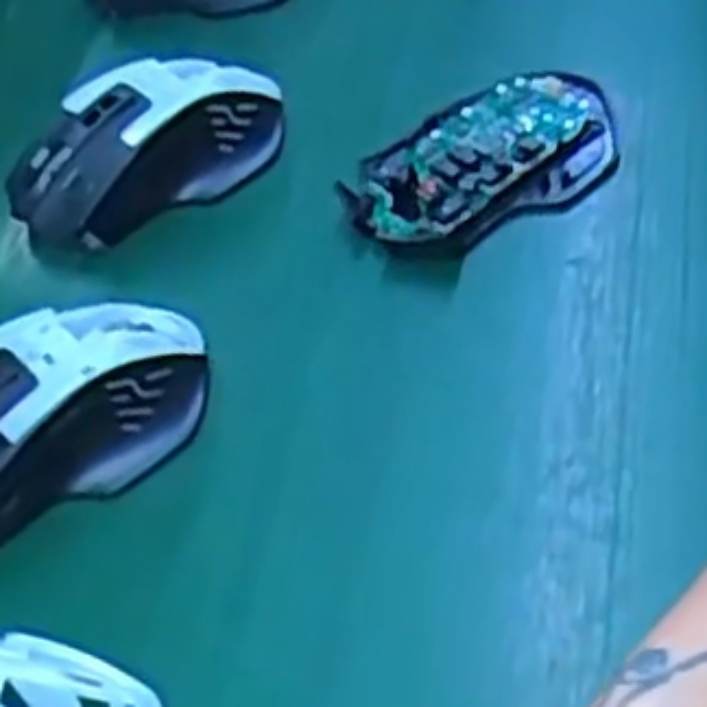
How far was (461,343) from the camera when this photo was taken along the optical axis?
47.1 cm

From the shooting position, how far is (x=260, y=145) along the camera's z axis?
0.546m

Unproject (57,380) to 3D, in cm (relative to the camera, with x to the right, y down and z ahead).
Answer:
(-9.3, 0.9, 44.5)

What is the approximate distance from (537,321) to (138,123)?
0.173 metres

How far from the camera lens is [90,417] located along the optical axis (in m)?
0.448

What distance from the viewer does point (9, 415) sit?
437mm

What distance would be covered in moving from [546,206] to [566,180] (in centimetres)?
1.3

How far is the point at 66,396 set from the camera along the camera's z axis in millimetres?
440

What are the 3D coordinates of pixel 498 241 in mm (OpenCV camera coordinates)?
(53, -41, 497)

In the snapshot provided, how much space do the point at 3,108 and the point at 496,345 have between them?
329 mm

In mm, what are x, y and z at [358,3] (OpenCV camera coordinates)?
(3, -159, 625)

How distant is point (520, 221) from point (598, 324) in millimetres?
59

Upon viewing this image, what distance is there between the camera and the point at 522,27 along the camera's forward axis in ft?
2.016

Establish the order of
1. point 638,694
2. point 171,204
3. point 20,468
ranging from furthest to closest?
point 171,204 > point 20,468 > point 638,694

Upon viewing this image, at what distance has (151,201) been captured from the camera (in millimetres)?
535

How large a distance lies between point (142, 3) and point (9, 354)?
0.240m

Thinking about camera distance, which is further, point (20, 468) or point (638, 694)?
point (20, 468)

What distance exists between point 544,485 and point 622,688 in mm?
135

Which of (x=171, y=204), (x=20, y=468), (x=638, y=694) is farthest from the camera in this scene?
(x=171, y=204)

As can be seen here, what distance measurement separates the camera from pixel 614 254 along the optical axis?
1.580ft

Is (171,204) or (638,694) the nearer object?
(638,694)

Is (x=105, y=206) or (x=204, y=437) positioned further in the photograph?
(x=105, y=206)

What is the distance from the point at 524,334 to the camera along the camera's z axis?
46.6 centimetres
